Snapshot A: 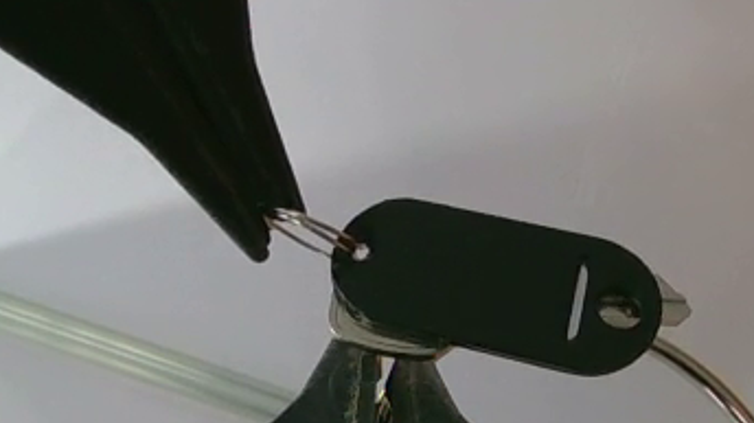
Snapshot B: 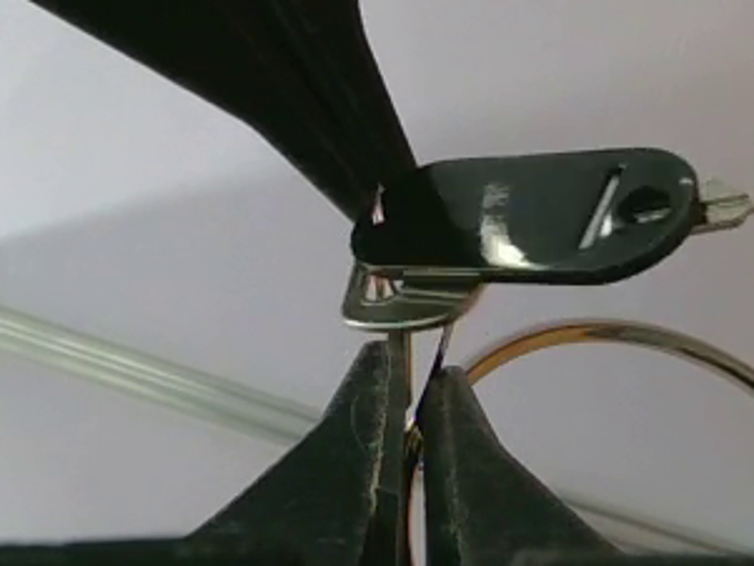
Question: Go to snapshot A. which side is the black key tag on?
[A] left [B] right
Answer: B

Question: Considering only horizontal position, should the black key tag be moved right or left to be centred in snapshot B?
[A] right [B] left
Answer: B

